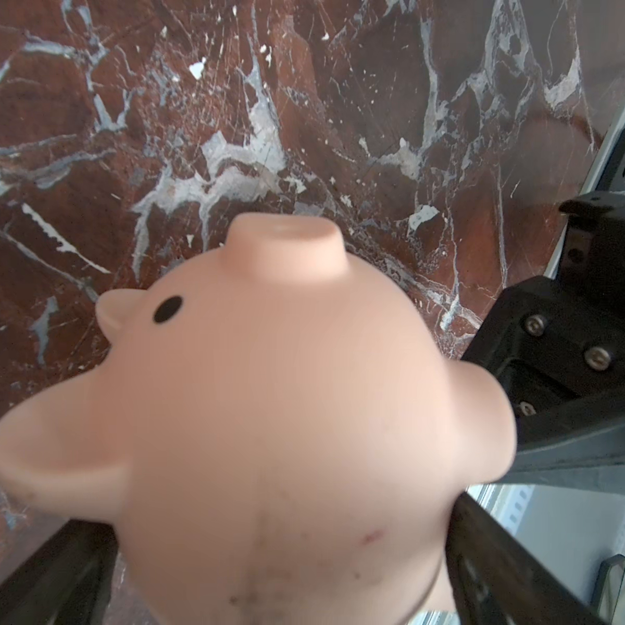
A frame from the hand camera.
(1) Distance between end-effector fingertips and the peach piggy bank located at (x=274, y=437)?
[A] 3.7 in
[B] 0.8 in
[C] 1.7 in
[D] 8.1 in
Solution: [C] 1.7 in
